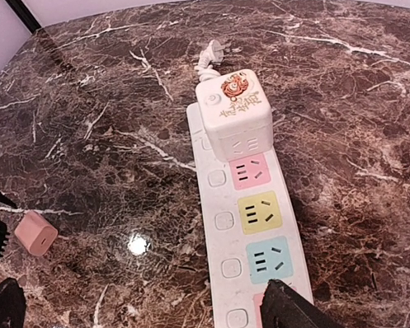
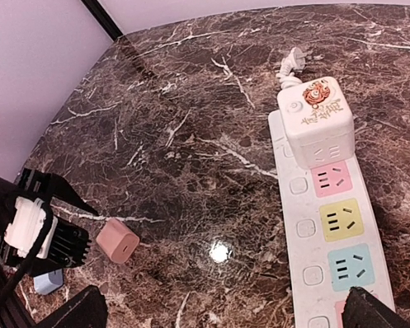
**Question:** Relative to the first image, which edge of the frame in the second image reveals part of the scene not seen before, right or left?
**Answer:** left

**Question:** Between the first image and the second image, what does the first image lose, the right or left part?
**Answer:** left

